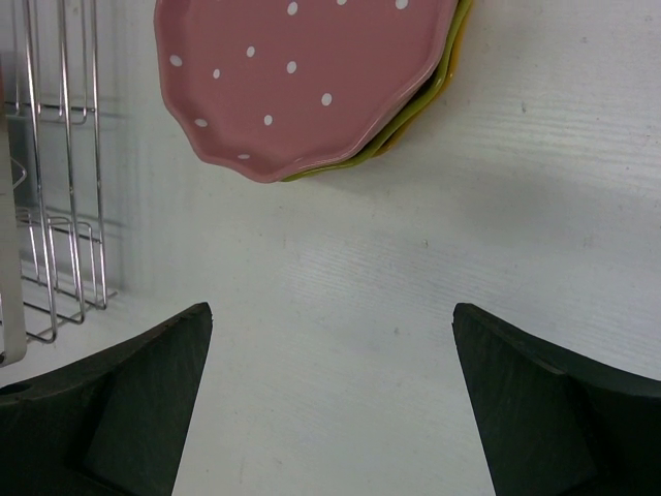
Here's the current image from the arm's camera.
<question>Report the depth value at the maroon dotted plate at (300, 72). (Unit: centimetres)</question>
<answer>21.3 cm</answer>
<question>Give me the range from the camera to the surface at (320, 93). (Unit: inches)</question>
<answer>8.1 in</answer>
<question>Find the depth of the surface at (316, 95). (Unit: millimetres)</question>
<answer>207 mm</answer>
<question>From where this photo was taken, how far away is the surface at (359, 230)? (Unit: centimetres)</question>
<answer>27.4 cm</answer>
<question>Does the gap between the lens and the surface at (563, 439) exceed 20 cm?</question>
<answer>nope</answer>
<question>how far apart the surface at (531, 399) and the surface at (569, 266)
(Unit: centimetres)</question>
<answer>16.2 cm</answer>
